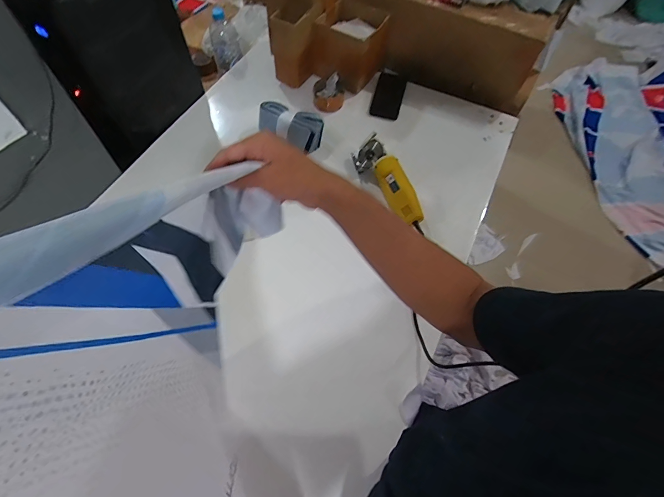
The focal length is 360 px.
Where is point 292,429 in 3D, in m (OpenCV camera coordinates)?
(-0.066, 0.306, 0.616)

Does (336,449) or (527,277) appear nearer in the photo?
(336,449)

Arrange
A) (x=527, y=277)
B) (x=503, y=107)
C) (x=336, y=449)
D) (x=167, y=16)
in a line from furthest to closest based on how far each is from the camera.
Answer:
(x=527, y=277) > (x=503, y=107) > (x=167, y=16) > (x=336, y=449)

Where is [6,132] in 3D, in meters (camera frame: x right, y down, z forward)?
(-0.530, -0.189, 0.595)

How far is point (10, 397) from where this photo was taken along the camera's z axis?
0.229 metres

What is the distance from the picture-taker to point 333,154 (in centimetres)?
88.4

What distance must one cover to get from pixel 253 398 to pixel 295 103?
0.763 m

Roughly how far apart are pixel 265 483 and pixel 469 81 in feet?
3.673

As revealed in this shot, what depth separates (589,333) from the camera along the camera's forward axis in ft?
1.118

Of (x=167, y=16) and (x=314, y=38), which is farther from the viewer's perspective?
(x=314, y=38)

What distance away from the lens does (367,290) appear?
68.5 cm

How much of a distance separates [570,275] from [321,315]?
4.610 feet

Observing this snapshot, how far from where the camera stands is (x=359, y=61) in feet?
3.132

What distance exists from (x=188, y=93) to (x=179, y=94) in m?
0.026

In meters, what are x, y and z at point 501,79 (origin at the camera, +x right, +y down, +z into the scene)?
(0.484, -0.481, 1.039)

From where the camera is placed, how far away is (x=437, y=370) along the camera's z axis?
1.343 metres

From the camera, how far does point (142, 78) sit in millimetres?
834

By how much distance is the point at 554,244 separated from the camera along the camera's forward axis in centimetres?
161.8

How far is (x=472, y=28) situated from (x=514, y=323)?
0.802 meters

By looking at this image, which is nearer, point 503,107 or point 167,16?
point 167,16

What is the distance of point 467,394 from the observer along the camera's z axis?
52.67 inches

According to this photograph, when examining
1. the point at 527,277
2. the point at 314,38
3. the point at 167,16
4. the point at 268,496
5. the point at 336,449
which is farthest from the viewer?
the point at 527,277

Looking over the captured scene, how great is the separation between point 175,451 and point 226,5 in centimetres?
185.4
